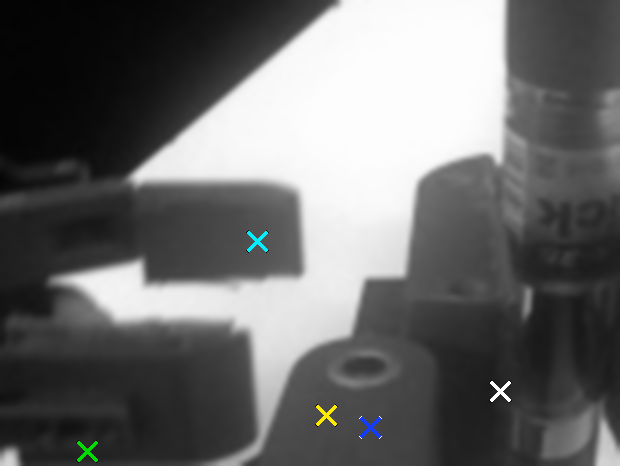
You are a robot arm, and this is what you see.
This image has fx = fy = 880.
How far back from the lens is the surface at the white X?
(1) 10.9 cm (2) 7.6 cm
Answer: 2
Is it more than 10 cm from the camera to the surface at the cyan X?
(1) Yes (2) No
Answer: 1
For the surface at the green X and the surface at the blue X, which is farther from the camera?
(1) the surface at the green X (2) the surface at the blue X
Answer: 1
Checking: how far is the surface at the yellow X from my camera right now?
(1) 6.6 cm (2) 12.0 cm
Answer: 1
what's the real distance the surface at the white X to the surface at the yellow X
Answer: 1.9 cm
